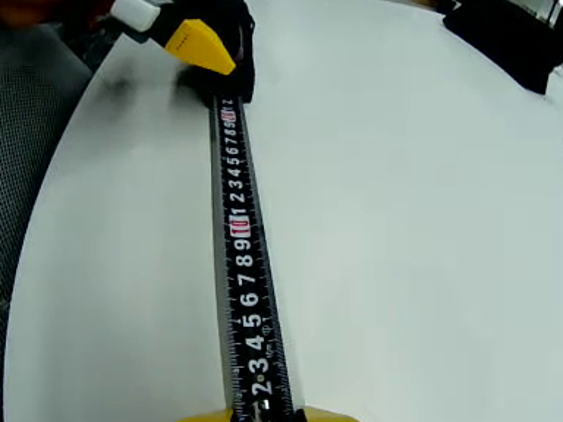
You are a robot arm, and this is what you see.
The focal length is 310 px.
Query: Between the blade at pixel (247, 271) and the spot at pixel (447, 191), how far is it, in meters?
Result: roughly 0.151 m
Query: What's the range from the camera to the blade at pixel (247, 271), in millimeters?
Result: I'd say 141 mm.
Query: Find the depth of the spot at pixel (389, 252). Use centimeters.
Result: Its depth is about 16.5 cm.
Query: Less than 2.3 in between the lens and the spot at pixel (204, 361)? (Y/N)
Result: N.
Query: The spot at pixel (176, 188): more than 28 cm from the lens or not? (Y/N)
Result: N.
